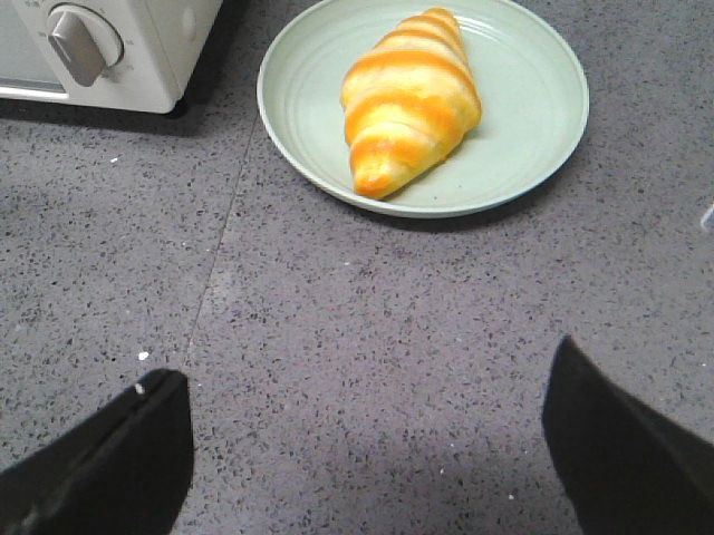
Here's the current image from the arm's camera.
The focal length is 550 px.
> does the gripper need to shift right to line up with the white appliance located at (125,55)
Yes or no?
no
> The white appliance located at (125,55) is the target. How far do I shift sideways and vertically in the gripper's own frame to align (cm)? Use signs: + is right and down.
(-12.2, -6.7)
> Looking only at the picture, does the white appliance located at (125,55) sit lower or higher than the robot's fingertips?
higher
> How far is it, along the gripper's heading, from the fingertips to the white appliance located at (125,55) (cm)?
20.4
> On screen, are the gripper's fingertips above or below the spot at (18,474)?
above
